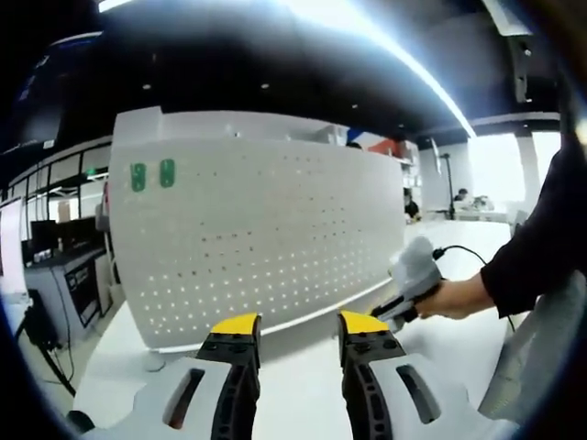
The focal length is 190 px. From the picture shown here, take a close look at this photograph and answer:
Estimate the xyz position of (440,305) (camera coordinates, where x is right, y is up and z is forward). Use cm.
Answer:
(19.9, -11.4, 19.8)

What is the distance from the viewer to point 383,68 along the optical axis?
72.17 inches

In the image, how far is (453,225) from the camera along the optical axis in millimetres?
1225

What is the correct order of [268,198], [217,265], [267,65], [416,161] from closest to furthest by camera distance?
[217,265]
[268,198]
[267,65]
[416,161]

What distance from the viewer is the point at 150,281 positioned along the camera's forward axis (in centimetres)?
24.0

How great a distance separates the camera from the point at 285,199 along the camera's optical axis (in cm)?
34.9

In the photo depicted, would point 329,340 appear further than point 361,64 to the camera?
No

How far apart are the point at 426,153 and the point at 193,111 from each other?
5.696 m

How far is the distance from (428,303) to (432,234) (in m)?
1.105

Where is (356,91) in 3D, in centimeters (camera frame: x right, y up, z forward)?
(91.1, 203.0, 239.0)

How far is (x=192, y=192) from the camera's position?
0.270m

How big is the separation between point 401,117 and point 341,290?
4143mm

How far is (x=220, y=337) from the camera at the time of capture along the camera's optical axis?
76 mm

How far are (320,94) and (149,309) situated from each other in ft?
10.171

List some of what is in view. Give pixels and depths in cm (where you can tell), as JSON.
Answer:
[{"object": "white pegboard mounting plate", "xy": [266, 238], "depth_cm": 33.5}, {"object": "cable", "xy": [458, 247]}, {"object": "white table", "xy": [303, 385], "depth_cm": 20.4}]

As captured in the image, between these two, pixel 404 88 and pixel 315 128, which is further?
pixel 315 128

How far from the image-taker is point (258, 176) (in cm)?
32.1

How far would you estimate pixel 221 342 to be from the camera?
2.85 inches
